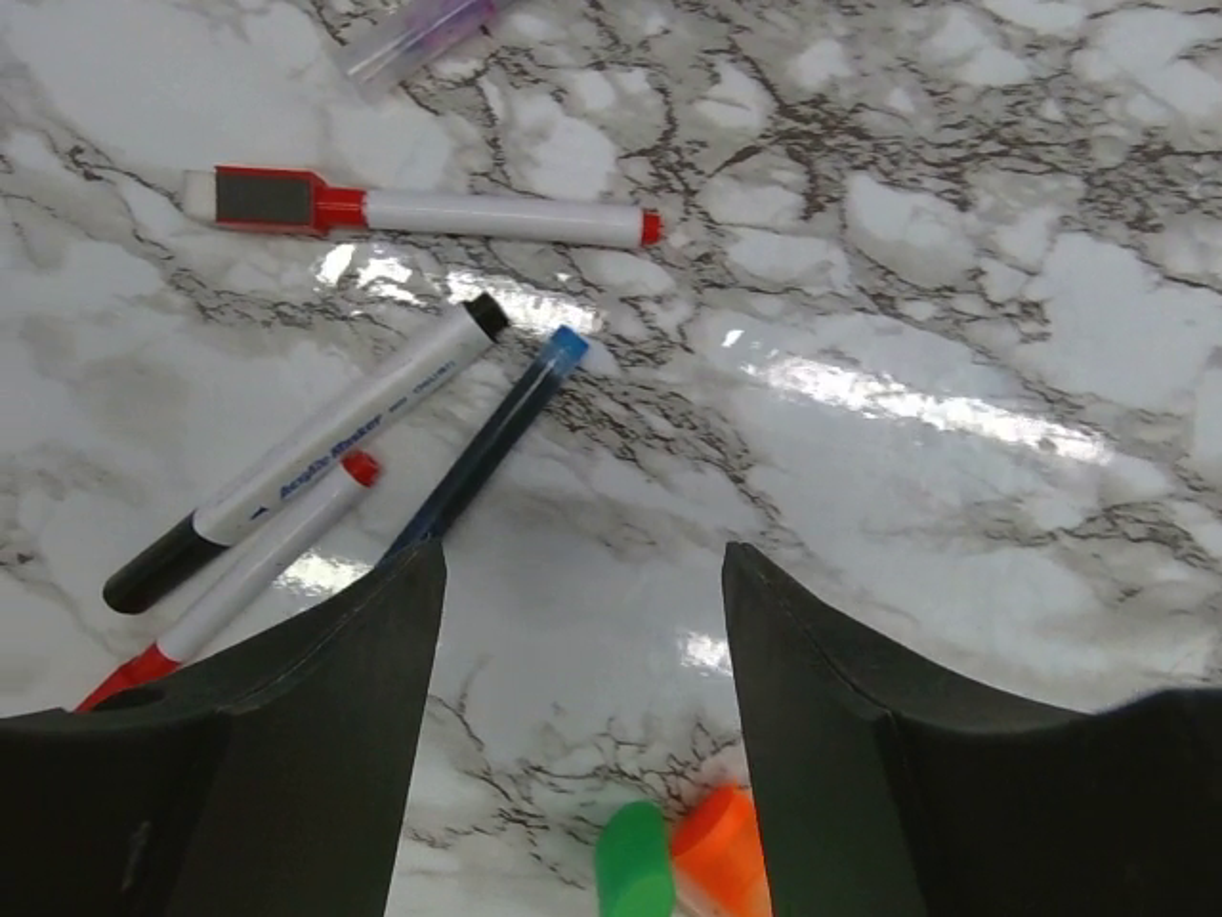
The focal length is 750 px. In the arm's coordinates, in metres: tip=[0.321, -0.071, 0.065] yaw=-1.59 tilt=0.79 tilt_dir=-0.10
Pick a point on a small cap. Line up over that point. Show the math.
Small cap: at (485, 310)
Going straight down, the gripper lands at: (577, 521)
Error right in the picture ~ -0.022 m
Error up in the picture ~ 0.055 m
Picture right, in the arm's axes = (cos(yaw), sin(yaw)) = (cos(-1.59), sin(-1.59)) = (-0.019, -1.000)
Picture up, in the arm's axes = (-sin(yaw), cos(yaw)) = (1.000, -0.019)
Move = error right * picture right + error up * picture up = -0.022 * (-0.019, -1.000) + 0.055 * (1.000, -0.019) = (0.055, 0.021) m
New position = tip + move = (0.321, -0.071) + (0.055, 0.021) = (0.376, -0.050) m
Distance to move = sqrt(0.055**2 + 0.021**2) = 0.059 m
Lined up already (within 0.02 m)? 0.059 >= 0.02, so no
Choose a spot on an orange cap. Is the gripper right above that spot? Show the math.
Orange cap: at (715, 841)
Going straight down, the gripper lands at: (577, 521)
Error right in the picture ~ 0.037 m
Error up in the picture ~ -0.086 m
Picture right, in the arm's axes = (cos(yaw), sin(yaw)) = (cos(-1.59), sin(-1.59)) = (-0.019, -1.000)
Picture up, in the arm's axes = (-sin(yaw), cos(yaw)) = (1.000, -0.019)
Move = error right * picture right + error up * picture up = 0.037 * (-0.019, -1.000) + (-0.086) * (1.000, -0.019) = (-0.087, -0.035) m
New position = tip + move = (0.321, -0.071) + (-0.087, -0.035) = (0.234, -0.106) m
Distance to move = sqrt((-0.087)**2 + (-0.035)**2) = 0.094 m
Lined up (within 0.02 m)? 0.094 >= 0.02, so no
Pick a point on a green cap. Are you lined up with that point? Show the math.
Green cap: at (634, 877)
Going straight down, the gripper lands at: (577, 521)
Error right in the picture ~ 0.013 m
Error up in the picture ~ -0.085 m
Picture right, in the arm's axes = (cos(yaw), sin(yaw)) = (cos(-1.59), sin(-1.59)) = (-0.019, -1.000)
Picture up, in the arm's axes = (-sin(yaw), cos(yaw)) = (1.000, -0.019)
Move = error right * picture right + error up * picture up = 0.013 * (-0.019, -1.000) + (-0.085) * (1.000, -0.019) = (-0.085, -0.011) m
New position = tip + move = (0.321, -0.071) + (-0.085, -0.011) = (0.236, -0.082) m
Distance to move = sqrt((-0.085)**2 + (-0.011)**2) = 0.086 m
Lined up (within 0.02 m)? 0.086 >= 0.02, so no
